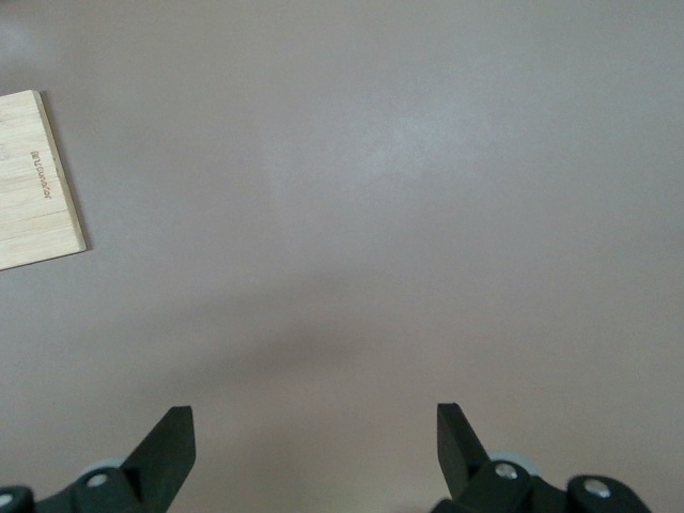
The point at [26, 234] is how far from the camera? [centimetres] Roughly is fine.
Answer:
61 cm
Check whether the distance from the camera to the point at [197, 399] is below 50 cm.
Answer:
nope
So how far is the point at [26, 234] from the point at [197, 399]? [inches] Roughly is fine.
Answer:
14 in
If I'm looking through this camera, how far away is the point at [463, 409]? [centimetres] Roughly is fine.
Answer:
65 cm
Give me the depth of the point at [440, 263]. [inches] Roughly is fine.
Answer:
24 in
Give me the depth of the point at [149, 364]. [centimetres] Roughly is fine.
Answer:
65 cm
